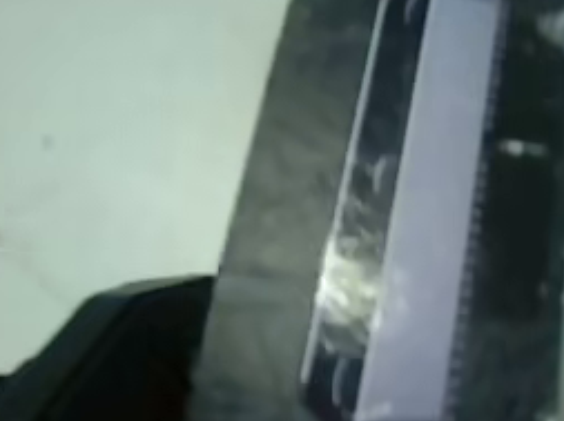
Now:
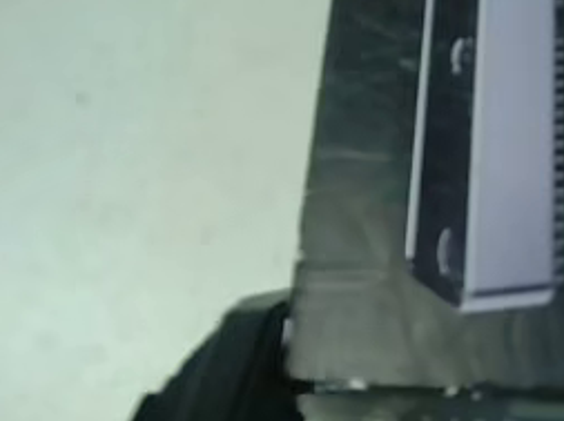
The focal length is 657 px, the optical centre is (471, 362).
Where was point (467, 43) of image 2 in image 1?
moved
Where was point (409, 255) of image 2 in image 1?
moved
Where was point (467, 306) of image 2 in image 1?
moved
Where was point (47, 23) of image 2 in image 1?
out of view
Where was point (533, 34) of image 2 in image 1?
moved
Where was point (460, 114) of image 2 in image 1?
moved
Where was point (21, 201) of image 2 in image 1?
out of view
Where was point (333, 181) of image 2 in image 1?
moved
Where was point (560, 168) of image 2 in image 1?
moved
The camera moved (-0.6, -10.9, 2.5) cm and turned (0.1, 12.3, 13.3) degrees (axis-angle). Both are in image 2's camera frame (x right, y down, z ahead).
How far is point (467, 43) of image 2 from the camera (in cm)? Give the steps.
Match in image 1: it moved, so can't triangulate
Depth: about 10.8 cm
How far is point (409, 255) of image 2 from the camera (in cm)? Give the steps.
Match in image 1: it moved, so can't triangulate
Depth: about 9.7 cm
